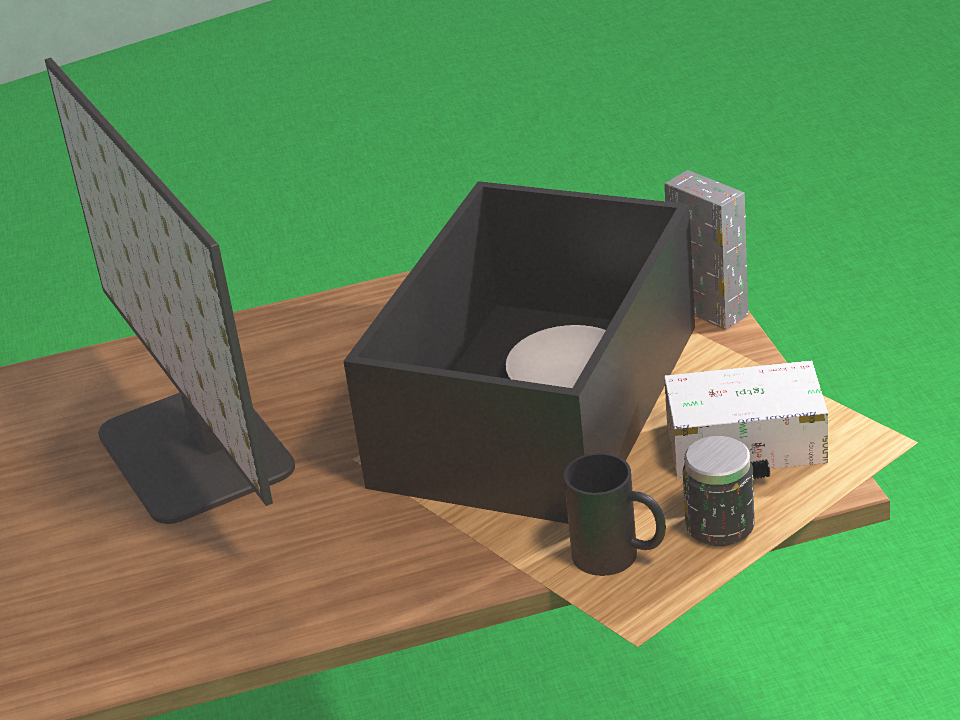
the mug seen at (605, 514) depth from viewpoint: 1.92 meters
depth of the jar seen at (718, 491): 1.94 meters
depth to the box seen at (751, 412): 2.05 meters
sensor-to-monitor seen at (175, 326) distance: 2.05 meters
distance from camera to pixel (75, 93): 2.09 meters
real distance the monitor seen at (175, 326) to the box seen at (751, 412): 0.61 meters
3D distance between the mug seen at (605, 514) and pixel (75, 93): 0.73 meters
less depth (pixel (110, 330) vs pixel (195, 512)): pixel (195, 512)
